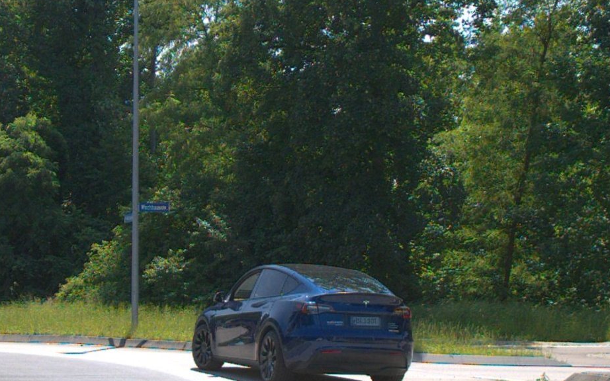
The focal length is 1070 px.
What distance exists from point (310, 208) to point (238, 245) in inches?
107

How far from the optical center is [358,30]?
35166 millimetres

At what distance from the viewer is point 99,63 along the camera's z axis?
5598 centimetres

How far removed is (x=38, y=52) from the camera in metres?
55.6

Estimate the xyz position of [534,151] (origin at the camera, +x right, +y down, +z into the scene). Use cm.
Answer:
(727, -114, 3486)

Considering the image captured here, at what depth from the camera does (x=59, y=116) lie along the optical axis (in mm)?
55835

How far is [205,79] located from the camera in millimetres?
42316

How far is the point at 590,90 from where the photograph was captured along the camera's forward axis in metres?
32.9

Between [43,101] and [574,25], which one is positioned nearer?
[574,25]

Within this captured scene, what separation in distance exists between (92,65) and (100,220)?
1070 centimetres

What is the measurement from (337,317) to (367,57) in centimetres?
2076

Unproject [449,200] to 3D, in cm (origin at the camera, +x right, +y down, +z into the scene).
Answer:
(465, 33, 3516)

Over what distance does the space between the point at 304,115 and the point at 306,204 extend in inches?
115

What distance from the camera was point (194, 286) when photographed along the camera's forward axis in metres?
35.8

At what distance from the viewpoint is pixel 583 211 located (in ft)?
135

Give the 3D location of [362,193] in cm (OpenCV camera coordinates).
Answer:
(183, 9, 3467)

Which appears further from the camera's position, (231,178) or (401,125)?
(231,178)

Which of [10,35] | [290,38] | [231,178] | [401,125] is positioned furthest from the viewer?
[10,35]

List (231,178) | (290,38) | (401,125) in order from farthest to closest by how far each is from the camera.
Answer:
(231,178) → (290,38) → (401,125)

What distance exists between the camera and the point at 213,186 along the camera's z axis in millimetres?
39551

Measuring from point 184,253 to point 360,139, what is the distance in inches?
329

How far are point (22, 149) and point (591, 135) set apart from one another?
25891 millimetres
